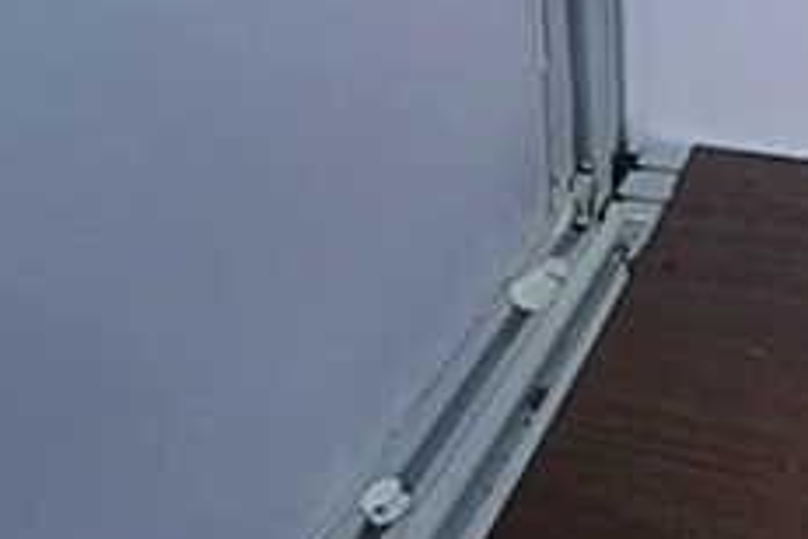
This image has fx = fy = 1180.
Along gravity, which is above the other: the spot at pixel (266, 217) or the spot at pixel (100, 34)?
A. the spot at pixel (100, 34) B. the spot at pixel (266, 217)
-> A
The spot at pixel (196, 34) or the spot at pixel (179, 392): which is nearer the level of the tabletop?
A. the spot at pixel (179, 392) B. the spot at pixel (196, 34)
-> A
